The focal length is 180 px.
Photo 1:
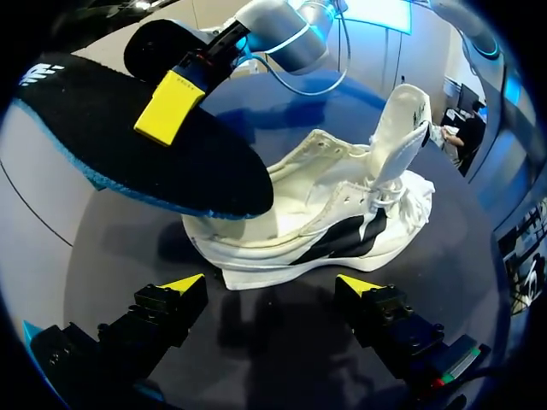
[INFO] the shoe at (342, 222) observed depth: 122 mm
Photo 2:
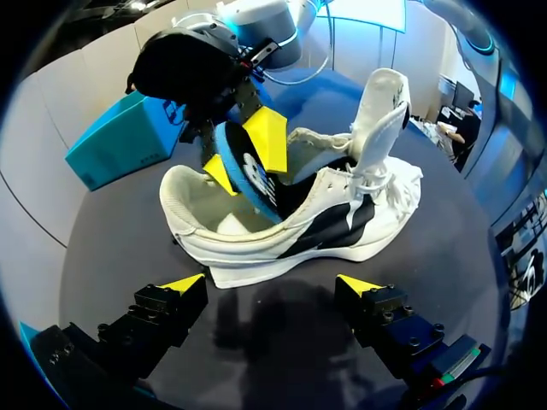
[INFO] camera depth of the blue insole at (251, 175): 116 mm
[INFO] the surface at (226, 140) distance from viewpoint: 109 mm
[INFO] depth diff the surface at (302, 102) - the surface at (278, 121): 306 mm
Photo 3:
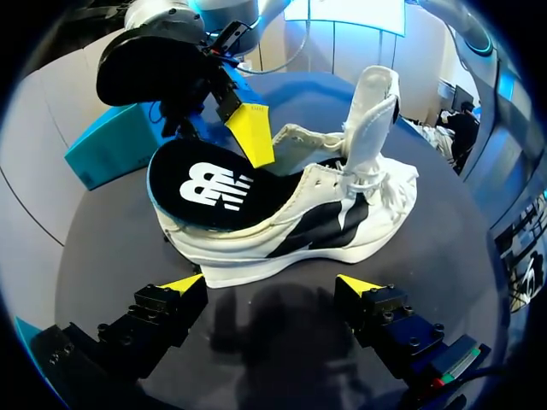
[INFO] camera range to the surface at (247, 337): 140 mm
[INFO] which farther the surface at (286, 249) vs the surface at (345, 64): the surface at (345, 64)
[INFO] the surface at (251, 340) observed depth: 139 mm
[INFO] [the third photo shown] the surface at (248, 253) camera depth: 129 mm
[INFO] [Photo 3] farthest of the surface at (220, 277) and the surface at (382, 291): the surface at (220, 277)
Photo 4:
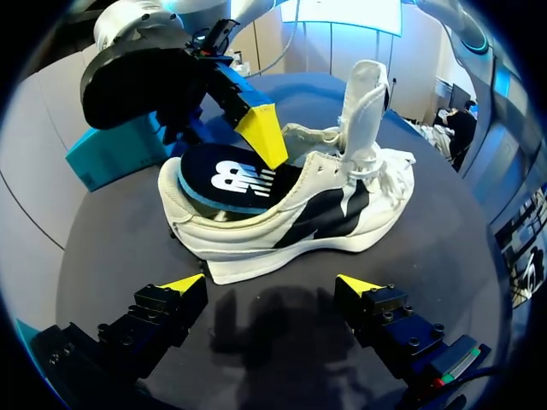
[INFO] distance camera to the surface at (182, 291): 76 mm
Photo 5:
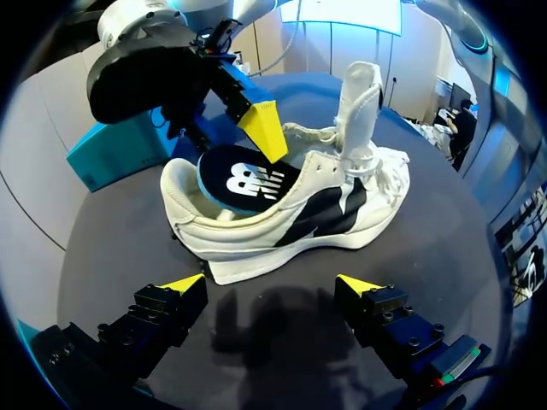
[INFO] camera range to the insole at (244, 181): 129 mm
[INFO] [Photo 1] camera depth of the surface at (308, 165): 152 mm
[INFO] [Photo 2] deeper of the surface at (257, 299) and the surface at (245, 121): the surface at (257, 299)
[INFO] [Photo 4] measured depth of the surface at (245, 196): 116 mm
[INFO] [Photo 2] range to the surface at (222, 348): 137 mm
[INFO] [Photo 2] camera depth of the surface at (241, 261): 131 mm
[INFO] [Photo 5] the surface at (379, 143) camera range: 308 mm
